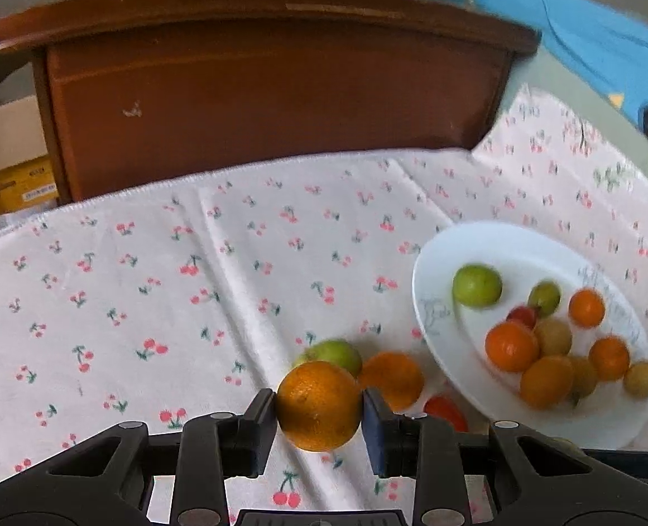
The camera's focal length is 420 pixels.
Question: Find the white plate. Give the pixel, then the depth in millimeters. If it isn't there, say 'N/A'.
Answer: x=438, y=303, 254 mm

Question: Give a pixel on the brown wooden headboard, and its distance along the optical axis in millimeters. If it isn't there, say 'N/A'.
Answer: x=266, y=91, 315 mm

